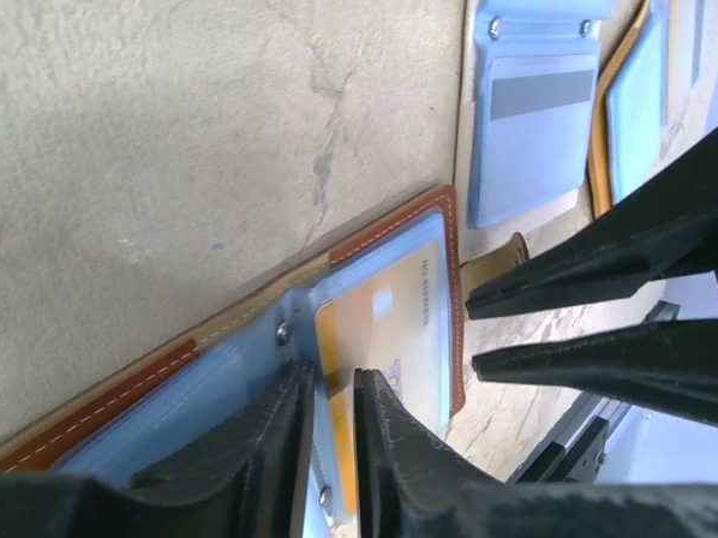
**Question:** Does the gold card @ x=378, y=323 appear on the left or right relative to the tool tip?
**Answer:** Right

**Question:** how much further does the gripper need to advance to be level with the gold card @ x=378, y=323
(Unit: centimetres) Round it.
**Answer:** 2 centimetres

